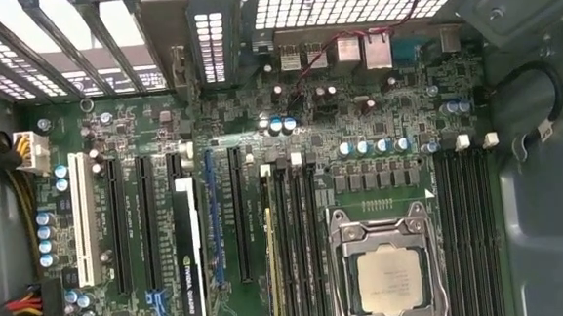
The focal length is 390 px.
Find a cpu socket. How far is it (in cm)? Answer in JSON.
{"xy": [390, 298], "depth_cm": 26.0}
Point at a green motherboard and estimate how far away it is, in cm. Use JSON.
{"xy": [236, 150], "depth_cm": 25.7}
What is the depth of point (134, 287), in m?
0.258
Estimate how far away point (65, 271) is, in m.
0.251
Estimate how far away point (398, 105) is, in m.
0.273
